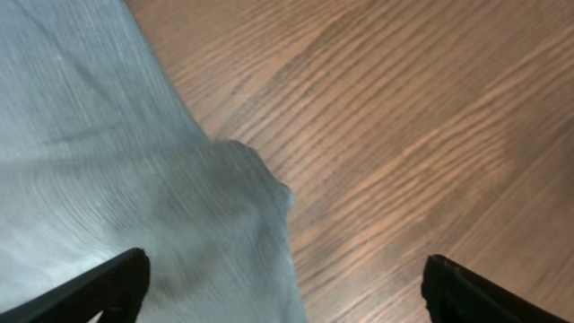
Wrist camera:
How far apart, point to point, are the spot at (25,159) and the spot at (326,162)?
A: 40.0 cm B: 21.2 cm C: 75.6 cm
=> B: 21.2 cm
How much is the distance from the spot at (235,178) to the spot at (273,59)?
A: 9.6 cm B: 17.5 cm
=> A: 9.6 cm
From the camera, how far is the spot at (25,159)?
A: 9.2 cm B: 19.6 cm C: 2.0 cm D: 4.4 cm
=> B: 19.6 cm
